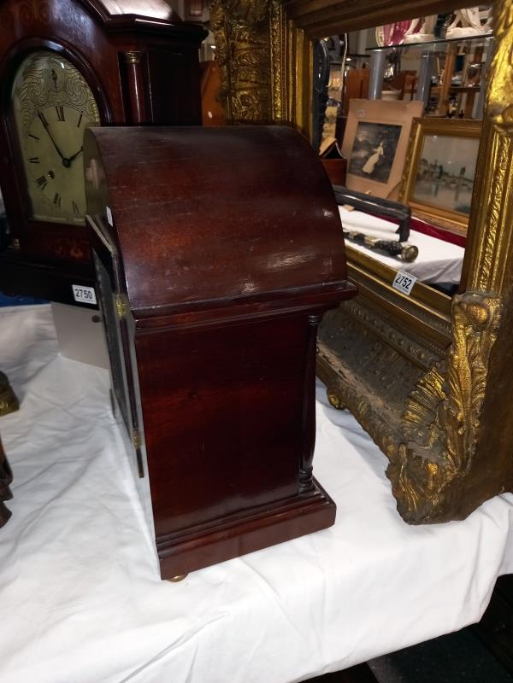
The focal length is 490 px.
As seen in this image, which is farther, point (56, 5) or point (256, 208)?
point (56, 5)

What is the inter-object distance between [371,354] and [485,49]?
59cm

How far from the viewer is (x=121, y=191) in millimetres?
589

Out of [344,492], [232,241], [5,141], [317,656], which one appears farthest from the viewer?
[5,141]

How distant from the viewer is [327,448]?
1014 millimetres

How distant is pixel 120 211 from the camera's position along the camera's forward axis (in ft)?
1.90

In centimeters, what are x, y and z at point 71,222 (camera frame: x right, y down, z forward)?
(-44, -28, 115)

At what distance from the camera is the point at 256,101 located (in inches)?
49.5

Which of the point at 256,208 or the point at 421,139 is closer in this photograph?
the point at 256,208

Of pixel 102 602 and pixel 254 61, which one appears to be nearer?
pixel 102 602

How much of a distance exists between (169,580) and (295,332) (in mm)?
429

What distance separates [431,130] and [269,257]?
0.60 meters

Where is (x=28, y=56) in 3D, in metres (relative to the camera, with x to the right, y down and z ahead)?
(-0.47, -0.59, 1.02)

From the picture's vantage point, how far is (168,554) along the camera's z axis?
730 millimetres

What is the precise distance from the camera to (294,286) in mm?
639

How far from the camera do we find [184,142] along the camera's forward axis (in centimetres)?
67

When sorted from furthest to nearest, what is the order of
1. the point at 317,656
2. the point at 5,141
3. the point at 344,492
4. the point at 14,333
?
the point at 14,333 → the point at 5,141 → the point at 344,492 → the point at 317,656

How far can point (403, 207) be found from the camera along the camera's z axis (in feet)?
3.54

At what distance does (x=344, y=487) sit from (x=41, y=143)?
38.9 inches

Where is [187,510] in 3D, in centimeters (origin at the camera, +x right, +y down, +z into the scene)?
(-11, 26, 75)

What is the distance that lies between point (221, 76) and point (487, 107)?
36.9 inches

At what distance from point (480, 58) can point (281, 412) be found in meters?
0.73

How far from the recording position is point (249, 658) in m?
0.72
